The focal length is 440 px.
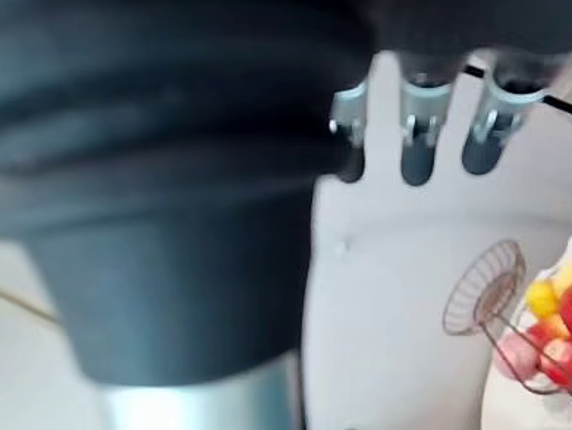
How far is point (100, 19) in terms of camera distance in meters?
0.066

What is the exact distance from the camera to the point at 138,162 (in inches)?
2.91

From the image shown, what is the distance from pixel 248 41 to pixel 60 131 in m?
0.033

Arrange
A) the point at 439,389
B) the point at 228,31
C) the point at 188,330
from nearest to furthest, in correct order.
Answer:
the point at 228,31
the point at 188,330
the point at 439,389

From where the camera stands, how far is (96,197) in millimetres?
76

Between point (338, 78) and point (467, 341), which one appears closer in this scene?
point (338, 78)

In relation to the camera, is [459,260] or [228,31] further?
[459,260]

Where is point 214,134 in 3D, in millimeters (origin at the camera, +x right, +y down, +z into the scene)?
(-11, -12, 73)

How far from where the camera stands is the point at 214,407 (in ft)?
0.300

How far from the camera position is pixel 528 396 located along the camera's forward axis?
58.7 centimetres

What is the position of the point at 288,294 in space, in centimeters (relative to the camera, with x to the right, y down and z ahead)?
(0.1, 1.7, 9.3)

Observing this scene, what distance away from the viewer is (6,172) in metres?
0.080

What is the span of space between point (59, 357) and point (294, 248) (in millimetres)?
755

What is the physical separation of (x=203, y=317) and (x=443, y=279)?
0.902 metres

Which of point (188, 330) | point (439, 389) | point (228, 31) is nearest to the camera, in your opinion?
point (228, 31)

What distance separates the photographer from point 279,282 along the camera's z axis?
0.090 meters

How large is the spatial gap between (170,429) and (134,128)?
62 millimetres

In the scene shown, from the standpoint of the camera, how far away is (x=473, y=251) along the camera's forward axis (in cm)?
95.8

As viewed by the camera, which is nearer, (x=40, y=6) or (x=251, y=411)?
(x=40, y=6)

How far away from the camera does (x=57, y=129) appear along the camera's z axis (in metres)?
0.074

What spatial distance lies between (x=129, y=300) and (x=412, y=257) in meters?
0.893

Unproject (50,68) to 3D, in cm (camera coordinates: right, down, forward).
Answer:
(-3.2, -2.0, 6.9)
